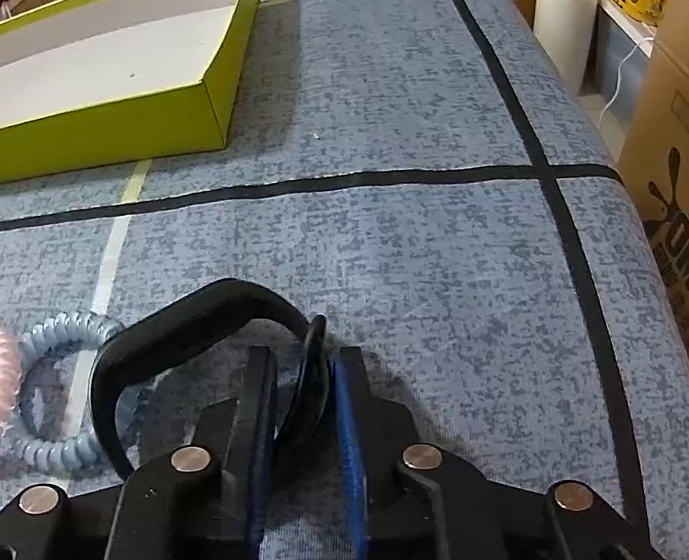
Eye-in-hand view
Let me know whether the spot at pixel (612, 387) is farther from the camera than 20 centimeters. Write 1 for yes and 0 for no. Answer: 0
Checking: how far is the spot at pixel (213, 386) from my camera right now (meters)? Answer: 0.131
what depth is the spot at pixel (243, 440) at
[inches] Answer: 3.2
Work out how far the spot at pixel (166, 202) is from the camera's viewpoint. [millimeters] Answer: 173
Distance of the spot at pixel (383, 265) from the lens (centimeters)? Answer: 14.7
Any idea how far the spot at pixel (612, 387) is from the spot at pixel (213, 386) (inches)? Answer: 4.3
